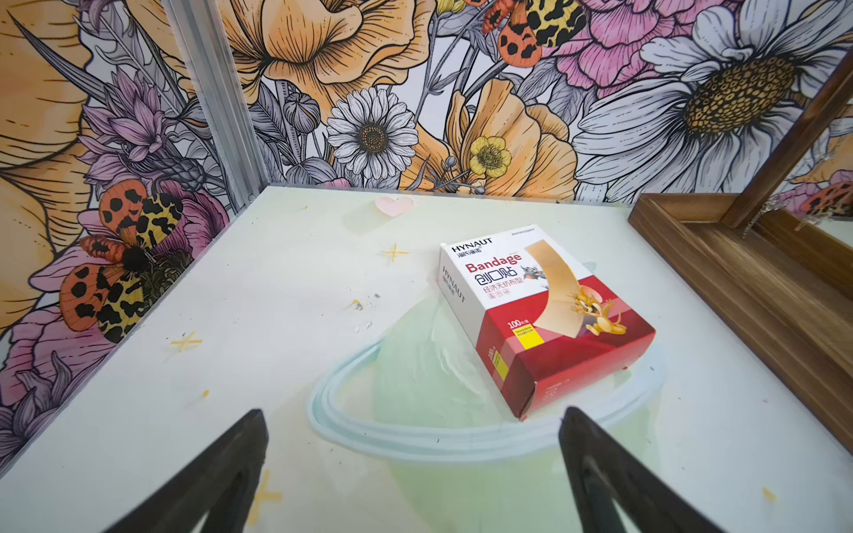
For the bandage box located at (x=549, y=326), what's the left/right correction for the gripper?
=> 9.0 centimetres to the right
Would the gripper still be short of the bandage box after advancing 5.2 centimetres in the direction it points? True or false?
=> true
